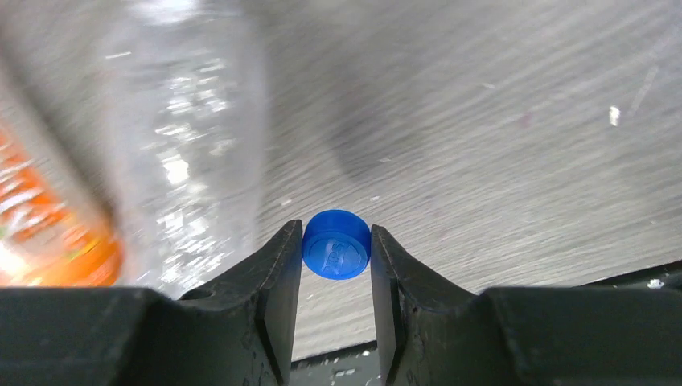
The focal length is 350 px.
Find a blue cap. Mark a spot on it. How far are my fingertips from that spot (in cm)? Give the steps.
Where the fingertips would meet: pixel (335, 233), depth ≈ 14.9 cm
Blue cap: pixel (337, 236), depth ≈ 13.9 cm
Ahead = object depth - fingertip depth = 13.9 - 14.9 = -1.0 cm
Right of the fingertips ≈ 0.1 cm
Down from the fingertips ≈ 0.0 cm
Distance = √(ahead² + right² + down²) = √((-1.0)² + 0.1² + 0.0²) = 1.0 cm
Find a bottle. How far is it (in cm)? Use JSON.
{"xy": [186, 106], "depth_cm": 17.2}
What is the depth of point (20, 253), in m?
0.165
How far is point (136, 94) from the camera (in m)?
0.173
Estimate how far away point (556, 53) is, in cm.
13.6
